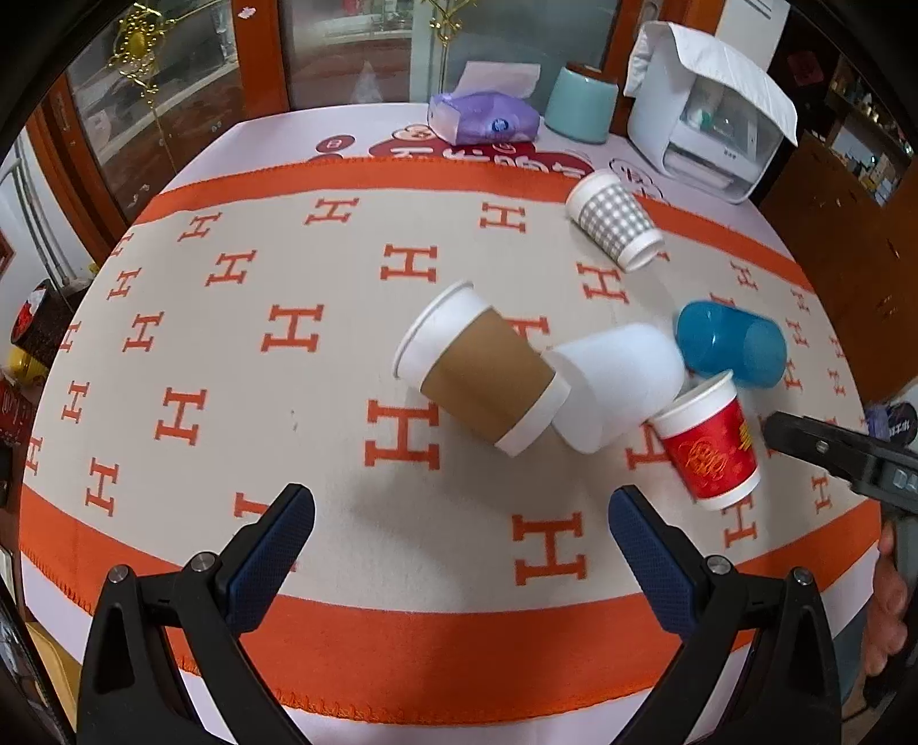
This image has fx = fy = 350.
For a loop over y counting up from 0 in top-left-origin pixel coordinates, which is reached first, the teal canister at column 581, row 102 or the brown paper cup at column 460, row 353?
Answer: the teal canister
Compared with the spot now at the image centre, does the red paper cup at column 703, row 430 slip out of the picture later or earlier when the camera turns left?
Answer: earlier
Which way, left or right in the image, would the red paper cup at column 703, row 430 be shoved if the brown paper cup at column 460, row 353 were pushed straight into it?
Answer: right
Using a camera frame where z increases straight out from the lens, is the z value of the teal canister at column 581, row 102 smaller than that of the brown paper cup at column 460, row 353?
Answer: no
